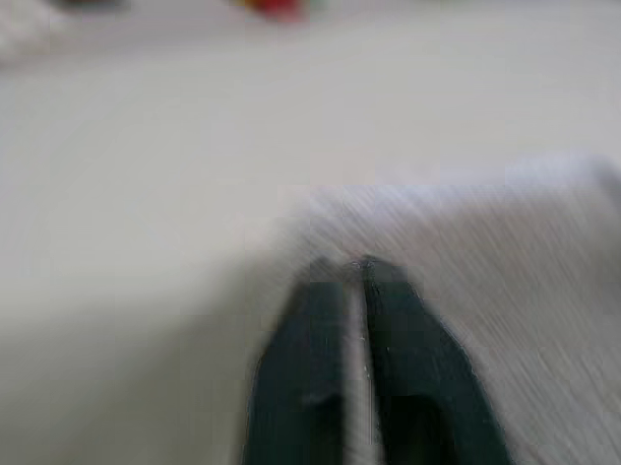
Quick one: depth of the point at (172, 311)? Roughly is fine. 14 cm.
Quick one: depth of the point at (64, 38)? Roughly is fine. 32 cm.
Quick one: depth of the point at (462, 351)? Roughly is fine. 7 cm.
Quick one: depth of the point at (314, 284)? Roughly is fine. 8 cm.
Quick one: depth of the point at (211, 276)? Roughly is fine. 15 cm.
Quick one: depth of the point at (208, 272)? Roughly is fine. 15 cm.
